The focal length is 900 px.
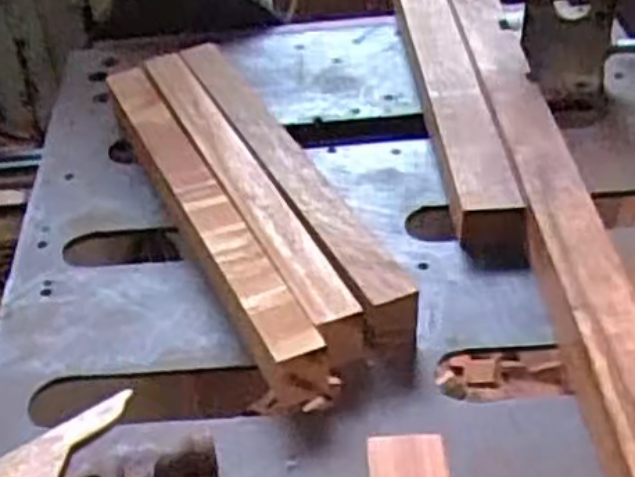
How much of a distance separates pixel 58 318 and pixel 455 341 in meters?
0.264

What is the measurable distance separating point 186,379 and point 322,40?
0.413 m

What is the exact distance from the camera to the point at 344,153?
725 millimetres

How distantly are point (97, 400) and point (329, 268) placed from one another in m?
0.166

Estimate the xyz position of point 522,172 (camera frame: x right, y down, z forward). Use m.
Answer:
(0.137, -0.043, 0.628)

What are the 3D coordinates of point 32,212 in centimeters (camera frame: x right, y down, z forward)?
(-22.0, -2.0, 68.6)

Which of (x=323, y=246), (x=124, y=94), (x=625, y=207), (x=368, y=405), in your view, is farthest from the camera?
(x=124, y=94)

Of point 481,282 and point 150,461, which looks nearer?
point 150,461

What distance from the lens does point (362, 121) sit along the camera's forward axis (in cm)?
75.4

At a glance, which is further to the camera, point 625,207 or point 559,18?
point 559,18

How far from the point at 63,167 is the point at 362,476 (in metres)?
0.382

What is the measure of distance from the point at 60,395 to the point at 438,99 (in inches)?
14.49

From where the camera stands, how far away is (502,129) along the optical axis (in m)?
0.678

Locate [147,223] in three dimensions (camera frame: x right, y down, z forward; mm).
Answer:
(-129, -11, 677)

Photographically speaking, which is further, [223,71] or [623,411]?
[223,71]

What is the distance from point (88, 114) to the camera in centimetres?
78.9

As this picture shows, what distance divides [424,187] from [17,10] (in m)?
0.566

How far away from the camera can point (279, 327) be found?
1.702 ft

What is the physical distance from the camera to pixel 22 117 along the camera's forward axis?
1067 mm

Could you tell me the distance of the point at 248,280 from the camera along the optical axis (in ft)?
1.821

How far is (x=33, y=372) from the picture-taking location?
552mm

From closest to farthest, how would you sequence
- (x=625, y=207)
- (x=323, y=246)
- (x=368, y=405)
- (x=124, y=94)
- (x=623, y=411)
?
(x=623, y=411)
(x=368, y=405)
(x=323, y=246)
(x=625, y=207)
(x=124, y=94)

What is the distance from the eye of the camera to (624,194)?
666mm
